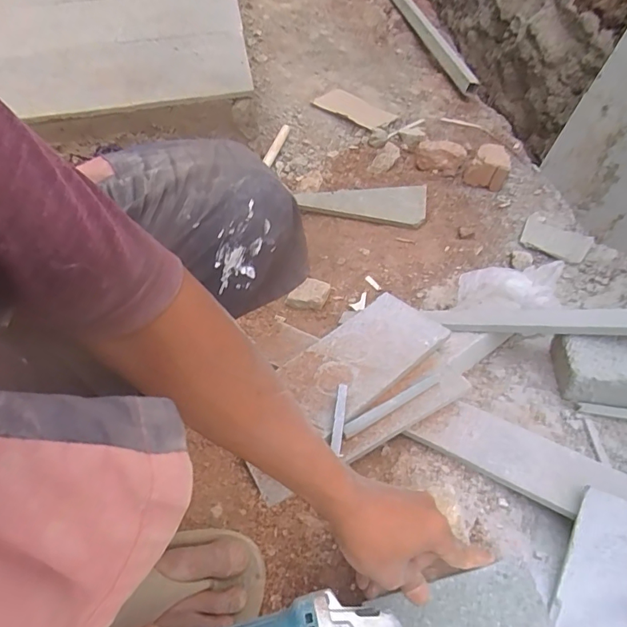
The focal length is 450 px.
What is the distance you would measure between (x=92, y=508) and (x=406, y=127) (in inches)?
46.20

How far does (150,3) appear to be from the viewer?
52.18 inches

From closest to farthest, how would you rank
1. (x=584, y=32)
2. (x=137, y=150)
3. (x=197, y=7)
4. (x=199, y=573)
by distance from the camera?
(x=137, y=150) < (x=199, y=573) < (x=197, y=7) < (x=584, y=32)

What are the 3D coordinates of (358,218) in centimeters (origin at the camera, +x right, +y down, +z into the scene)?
(9.3, -19.7, 93.3)

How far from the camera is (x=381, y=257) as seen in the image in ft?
2.869

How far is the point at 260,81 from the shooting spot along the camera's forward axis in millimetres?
1351

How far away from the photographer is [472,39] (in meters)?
2.438

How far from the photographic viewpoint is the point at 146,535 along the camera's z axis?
12.5 centimetres

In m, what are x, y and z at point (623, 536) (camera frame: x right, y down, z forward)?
(0.308, 0.222, 0.450)

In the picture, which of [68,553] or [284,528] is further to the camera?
[284,528]

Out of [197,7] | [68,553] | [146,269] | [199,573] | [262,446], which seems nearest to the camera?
[68,553]

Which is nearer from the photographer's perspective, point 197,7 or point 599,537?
point 599,537

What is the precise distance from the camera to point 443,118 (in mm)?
1192

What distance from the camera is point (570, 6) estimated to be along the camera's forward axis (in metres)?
1.717

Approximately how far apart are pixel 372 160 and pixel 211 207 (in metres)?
0.779

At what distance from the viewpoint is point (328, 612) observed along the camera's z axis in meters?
0.338

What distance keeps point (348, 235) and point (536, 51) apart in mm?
1552

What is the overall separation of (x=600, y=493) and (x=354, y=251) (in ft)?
1.824

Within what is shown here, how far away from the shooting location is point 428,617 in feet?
1.295

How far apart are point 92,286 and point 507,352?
611mm

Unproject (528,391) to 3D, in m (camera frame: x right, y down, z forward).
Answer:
(0.297, 0.108, 0.625)

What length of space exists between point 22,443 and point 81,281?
0.162m

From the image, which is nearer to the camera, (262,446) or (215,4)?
(262,446)
